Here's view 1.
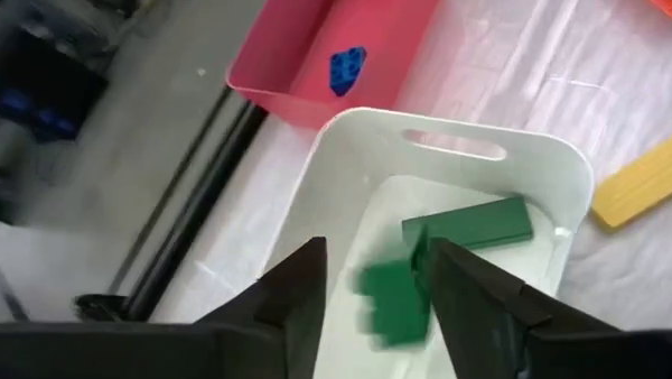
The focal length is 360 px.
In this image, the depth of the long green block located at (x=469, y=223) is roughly 22.2 centimetres.
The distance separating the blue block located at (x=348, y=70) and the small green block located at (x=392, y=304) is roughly 19.5 centimetres.
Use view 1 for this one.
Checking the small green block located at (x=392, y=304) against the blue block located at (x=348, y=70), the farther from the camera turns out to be the blue block.
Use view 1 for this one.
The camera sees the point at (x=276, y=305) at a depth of 6.7 centimetres.
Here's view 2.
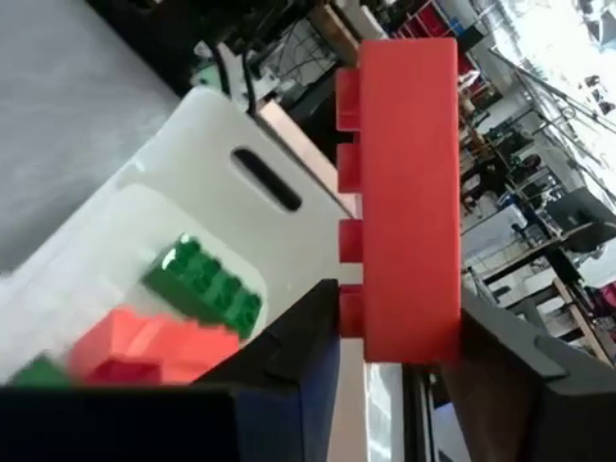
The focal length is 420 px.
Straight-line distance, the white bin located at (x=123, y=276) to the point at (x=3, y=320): 5.9 centimetres.
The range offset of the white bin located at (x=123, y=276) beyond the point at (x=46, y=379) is 6.7 centimetres.
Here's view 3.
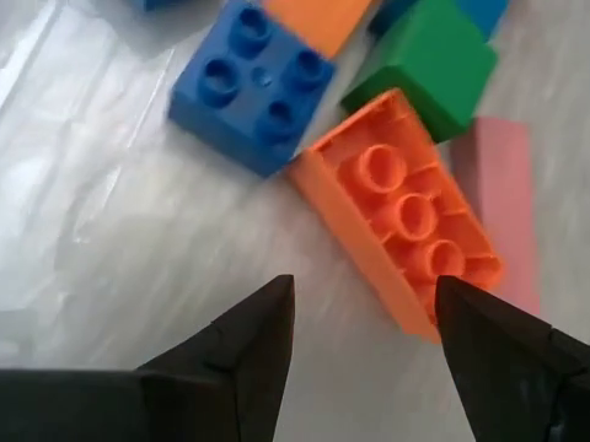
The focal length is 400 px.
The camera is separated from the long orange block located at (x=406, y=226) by 11.0 centimetres.
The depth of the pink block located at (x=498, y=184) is 13.1 centimetres.
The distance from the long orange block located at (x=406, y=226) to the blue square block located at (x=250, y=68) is 5.9 centimetres.
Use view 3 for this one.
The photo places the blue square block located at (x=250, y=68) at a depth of 9.9 centimetres.
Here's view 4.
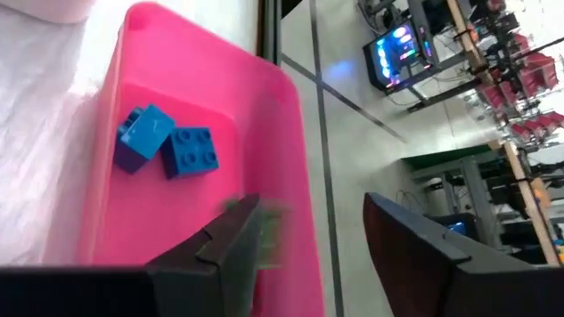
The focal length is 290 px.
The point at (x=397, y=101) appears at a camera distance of 316.9 centimetres.
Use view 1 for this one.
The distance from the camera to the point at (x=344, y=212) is 25.0 centimetres.
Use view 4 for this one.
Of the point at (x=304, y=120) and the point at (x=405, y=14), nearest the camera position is the point at (x=304, y=120).
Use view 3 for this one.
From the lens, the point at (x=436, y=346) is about 13.4 centimetres away.
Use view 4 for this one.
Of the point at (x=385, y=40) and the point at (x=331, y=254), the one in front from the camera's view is the point at (x=331, y=254).
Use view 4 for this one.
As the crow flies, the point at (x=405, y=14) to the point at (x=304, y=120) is 252.0 centimetres.
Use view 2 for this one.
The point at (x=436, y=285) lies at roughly 8.2 centimetres from the camera.
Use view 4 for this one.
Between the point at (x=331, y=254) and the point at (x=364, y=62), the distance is 202.2 centimetres.
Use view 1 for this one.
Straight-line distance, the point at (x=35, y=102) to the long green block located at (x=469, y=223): 263.4 centimetres.
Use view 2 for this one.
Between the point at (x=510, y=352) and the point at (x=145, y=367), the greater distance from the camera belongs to the point at (x=145, y=367).
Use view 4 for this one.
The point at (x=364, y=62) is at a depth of 287.5 centimetres.
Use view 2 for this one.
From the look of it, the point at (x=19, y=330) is 17.9 centimetres from the camera.
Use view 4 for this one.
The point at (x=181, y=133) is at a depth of 19.9 centimetres.
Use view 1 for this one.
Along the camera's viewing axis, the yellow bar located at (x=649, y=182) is 19.1 centimetres out.
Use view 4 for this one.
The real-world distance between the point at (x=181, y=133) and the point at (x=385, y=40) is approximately 314.4 centimetres.
